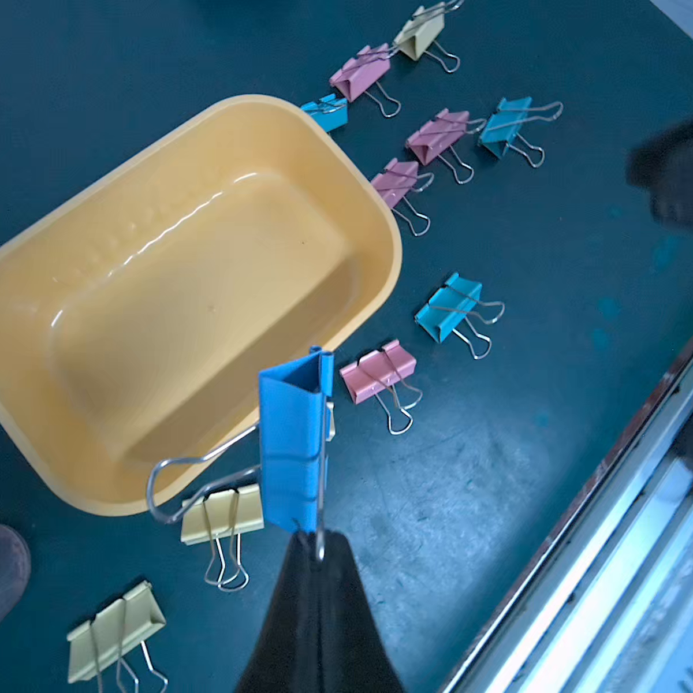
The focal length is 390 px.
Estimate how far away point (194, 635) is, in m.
0.253
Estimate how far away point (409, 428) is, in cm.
29.4
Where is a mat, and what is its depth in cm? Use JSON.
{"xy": [462, 510], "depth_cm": 28.7}
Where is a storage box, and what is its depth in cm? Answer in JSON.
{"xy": [12, 336], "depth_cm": 23.8}
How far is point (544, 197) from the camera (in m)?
0.347
